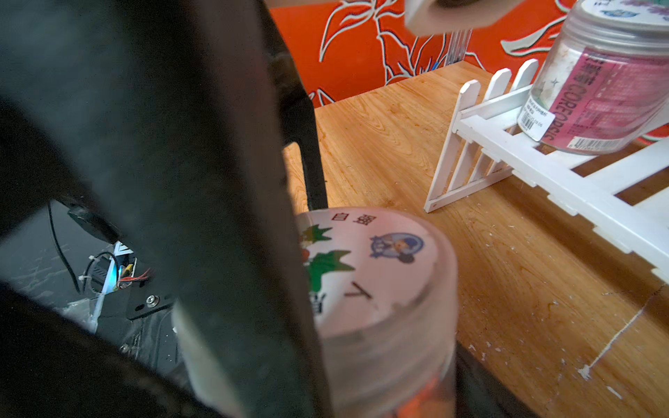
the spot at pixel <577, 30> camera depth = 0.168 meters
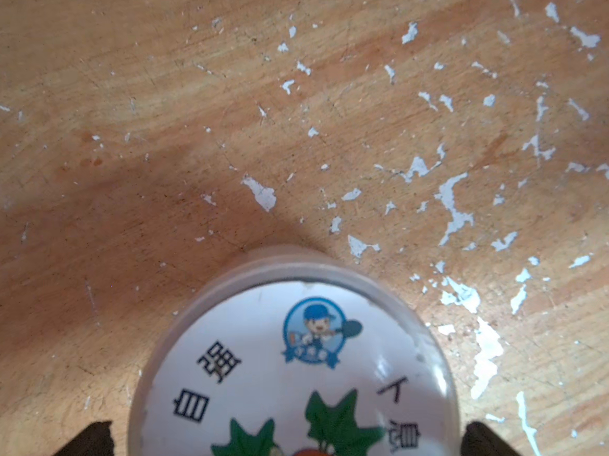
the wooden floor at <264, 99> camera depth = 0.166 meters
